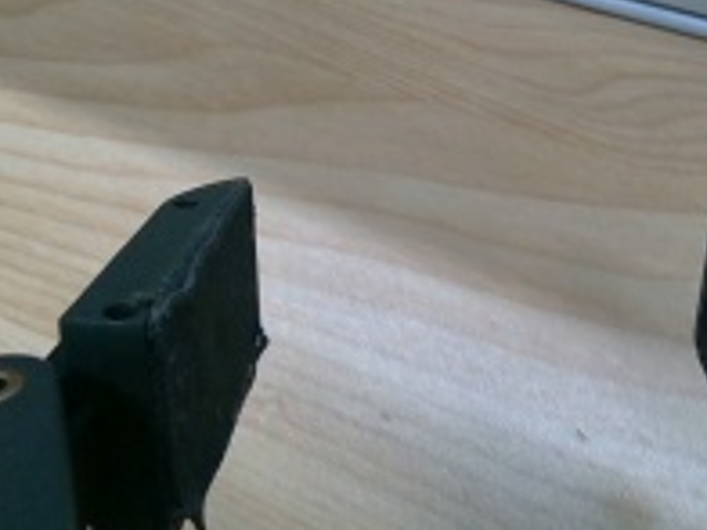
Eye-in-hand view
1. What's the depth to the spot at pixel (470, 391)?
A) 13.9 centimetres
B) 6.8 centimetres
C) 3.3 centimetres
A)
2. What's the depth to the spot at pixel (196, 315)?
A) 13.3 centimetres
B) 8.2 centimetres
B)
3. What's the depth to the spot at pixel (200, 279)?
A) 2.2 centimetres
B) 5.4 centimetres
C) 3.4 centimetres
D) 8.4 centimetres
D)
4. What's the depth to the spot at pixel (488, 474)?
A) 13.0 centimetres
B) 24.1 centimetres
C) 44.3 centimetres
A)
